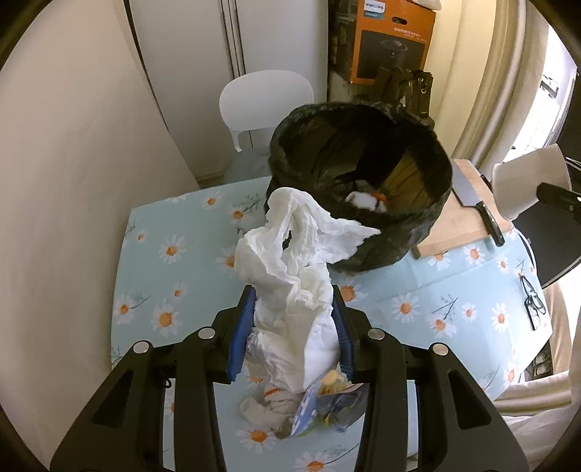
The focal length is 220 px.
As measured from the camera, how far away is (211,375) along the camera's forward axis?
0.211 ft

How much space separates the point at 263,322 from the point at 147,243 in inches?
16.15

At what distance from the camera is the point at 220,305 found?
0.334m

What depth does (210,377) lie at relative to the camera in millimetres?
62

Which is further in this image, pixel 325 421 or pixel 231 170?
pixel 231 170

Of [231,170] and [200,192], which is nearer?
[200,192]

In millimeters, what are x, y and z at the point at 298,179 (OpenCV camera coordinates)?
(8, -54, 207)

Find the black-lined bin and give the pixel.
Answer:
(363,189)

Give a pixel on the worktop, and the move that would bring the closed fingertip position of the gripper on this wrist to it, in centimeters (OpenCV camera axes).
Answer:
[189, 232], offset (-19.8, -4.2, 28.1)

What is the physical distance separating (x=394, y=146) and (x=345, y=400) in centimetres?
38.1

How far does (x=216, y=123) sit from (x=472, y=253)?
4.553 feet

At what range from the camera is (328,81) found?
3.590 ft

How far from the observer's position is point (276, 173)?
221 millimetres

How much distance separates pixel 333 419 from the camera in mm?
197

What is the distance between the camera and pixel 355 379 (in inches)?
2.59

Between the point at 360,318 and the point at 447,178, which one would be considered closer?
the point at 360,318

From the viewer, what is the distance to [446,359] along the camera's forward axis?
0.057 m

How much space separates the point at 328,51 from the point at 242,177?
0.886 metres

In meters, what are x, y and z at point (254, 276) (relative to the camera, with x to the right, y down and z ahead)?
(-0.019, 0.021, 0.114)
